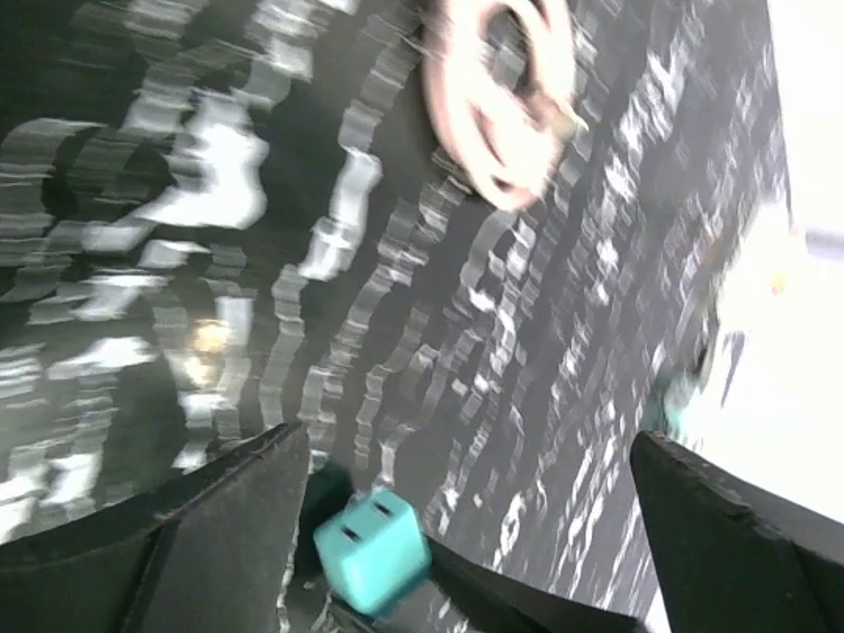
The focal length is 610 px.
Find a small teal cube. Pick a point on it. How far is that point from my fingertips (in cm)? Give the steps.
Where the fingertips would meet: at (470, 440), depth ≈ 14.9 cm
Small teal cube: at (373, 550), depth ≈ 25.5 cm
Ahead = object depth - fingertip depth = 25.5 - 14.9 = 10.6 cm
Right of the fingertips ≈ -4.2 cm
Down from the fingertips ≈ 6.0 cm
Straight-line distance = √(ahead² + right² + down²) = √(10.6² + (-4.2)² + 6.0²) = 12.9 cm
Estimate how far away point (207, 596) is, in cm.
9.1
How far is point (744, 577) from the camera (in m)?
0.09
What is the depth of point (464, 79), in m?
0.24
